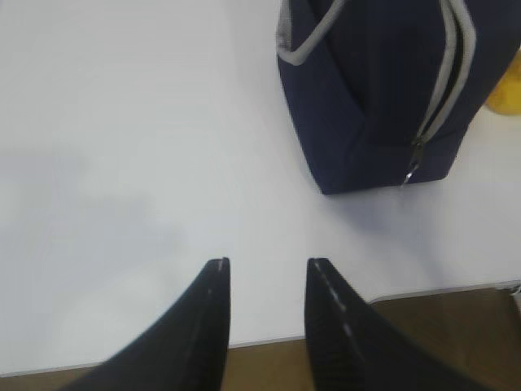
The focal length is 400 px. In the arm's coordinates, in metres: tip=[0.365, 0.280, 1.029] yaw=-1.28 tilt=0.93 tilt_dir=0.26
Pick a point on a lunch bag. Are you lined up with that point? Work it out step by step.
Lunch bag: at (383, 90)
Spot straight below the gripper: (252, 381)
Gap right in the picture ≈ 0.092 m
Gap up in the picture ≈ 0.180 m
Picture right, in the arm's axes = (cos(yaw), sin(yaw)) = (cos(-1.28), sin(-1.28)) = (0.287, -0.958)
Picture up, in the arm's axes = (-sin(yaw), cos(yaw)) = (0.958, 0.287)
Move = gap right × picture right + gap up × picture up = 0.092 × (0.287, -0.958) + 0.180 × (0.958, 0.287) = (0.199, -0.036) m
New position = tip + move = (0.365, 0.280) + (0.199, -0.036) = (0.564, 0.244) m
Distance to move = √(0.199² + (-0.036)²) = 0.202 m
Lined up (within 0.02 m)? 0.202 ≥ 0.02, so no
